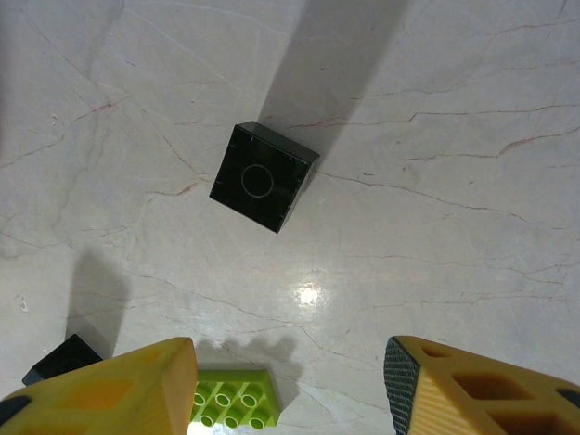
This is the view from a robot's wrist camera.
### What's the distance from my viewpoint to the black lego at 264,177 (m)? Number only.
0.139

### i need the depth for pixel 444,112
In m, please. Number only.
0.136

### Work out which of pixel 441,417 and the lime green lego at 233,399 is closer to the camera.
pixel 441,417

